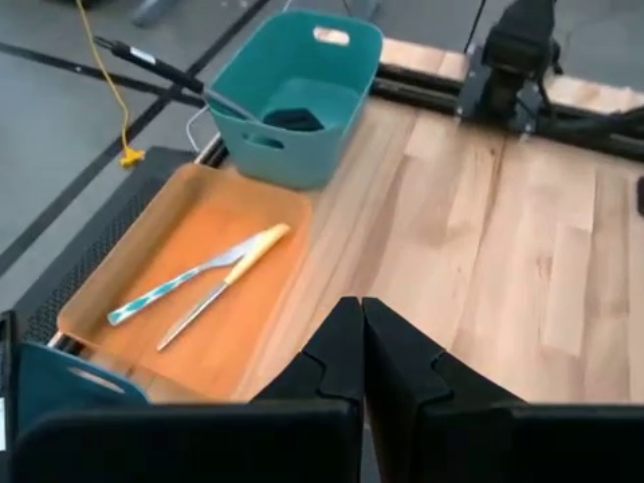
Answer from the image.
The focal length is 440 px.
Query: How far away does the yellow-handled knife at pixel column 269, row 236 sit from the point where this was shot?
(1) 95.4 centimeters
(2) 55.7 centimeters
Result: (2)
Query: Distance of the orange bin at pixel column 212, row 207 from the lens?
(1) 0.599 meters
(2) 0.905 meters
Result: (1)
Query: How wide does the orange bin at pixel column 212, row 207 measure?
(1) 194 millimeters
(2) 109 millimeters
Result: (1)
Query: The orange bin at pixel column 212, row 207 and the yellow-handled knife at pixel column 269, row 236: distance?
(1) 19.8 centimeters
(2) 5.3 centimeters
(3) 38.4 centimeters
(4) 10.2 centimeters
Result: (4)
